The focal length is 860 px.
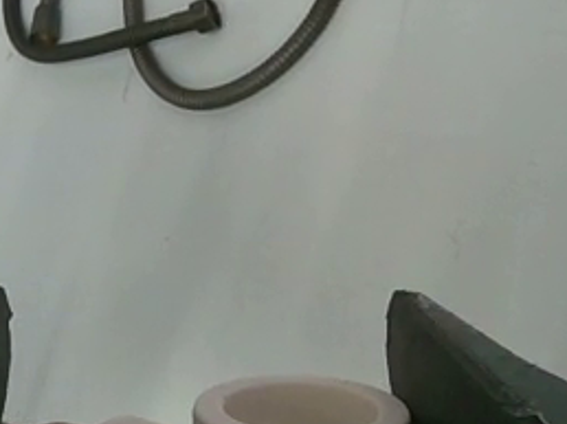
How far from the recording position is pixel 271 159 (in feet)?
1.724

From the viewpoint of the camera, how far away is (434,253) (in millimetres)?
460

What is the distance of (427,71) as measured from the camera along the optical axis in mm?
487

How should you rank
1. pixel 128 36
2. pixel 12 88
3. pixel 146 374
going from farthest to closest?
pixel 12 88 → pixel 128 36 → pixel 146 374

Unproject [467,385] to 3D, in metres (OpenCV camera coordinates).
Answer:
(0.022, 0.021, 0.109)

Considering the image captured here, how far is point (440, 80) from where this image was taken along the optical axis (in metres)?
0.482

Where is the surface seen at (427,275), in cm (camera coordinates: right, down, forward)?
(7.4, 3.3, 45.8)

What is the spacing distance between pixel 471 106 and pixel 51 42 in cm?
33.5

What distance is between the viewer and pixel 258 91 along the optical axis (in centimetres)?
54.1

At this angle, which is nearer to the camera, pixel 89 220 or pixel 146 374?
pixel 146 374

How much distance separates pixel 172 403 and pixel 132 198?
0.461ft

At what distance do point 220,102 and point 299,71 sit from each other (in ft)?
0.178

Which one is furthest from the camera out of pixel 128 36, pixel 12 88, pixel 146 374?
pixel 12 88

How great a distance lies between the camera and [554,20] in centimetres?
45.7

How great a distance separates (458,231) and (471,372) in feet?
1.163

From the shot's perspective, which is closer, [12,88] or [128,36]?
[128,36]

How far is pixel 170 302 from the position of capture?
0.538 metres

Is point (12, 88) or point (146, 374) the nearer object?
point (146, 374)

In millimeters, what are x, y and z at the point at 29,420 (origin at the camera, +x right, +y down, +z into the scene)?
(-174, 143, 574)

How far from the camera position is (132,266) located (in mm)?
559

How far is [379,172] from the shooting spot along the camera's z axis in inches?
19.17

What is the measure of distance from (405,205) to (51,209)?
0.270m

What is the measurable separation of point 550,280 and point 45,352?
33.7cm
